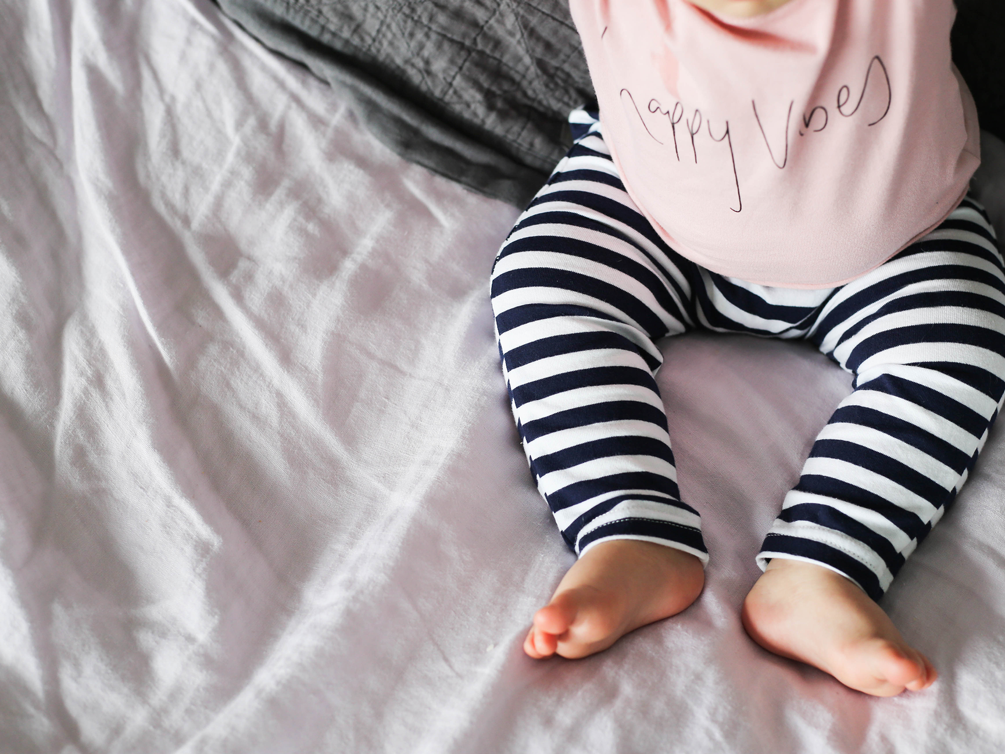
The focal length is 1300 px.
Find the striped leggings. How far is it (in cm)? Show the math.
Pixel: (655, 293)
Endpoints: (498, 325), (994, 418)
Apparent span = sqrt((994 - 498)^2 + (418 - 325)^2) = 505 px
Real span: about 27.0 cm
Distance from the camera = focal length * real span / apparent span = 1300 * 27.0 / 505 = 69.5 cm
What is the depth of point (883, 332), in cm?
70.3
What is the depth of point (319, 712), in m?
0.59
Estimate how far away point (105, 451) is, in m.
0.67
